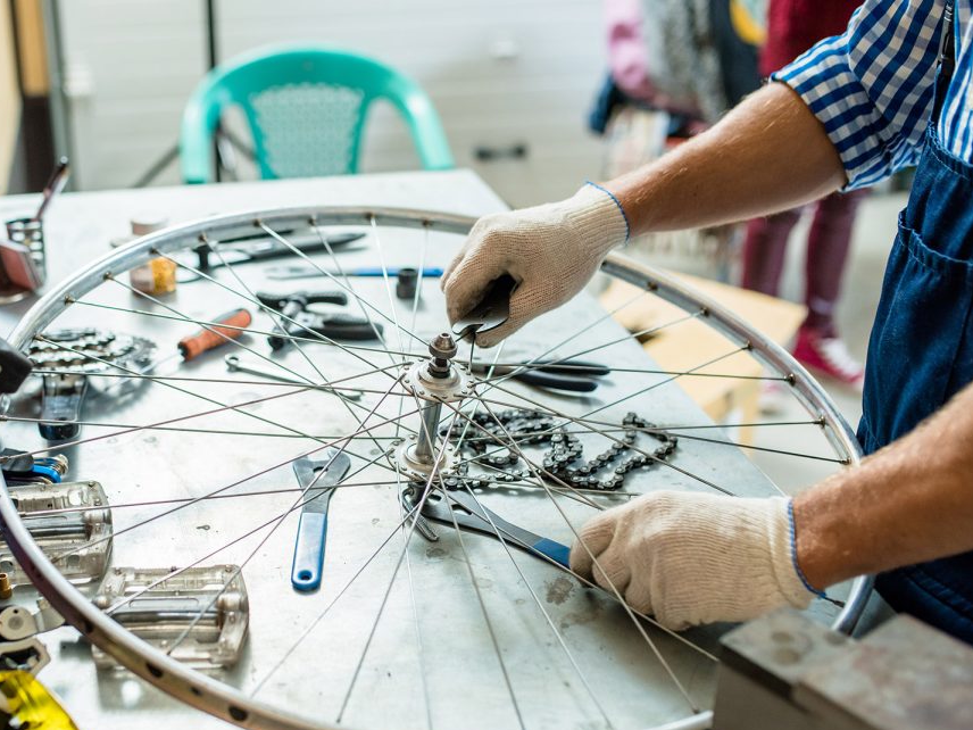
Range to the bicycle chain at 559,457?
About 1.27 metres

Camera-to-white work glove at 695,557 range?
About 1.05 metres

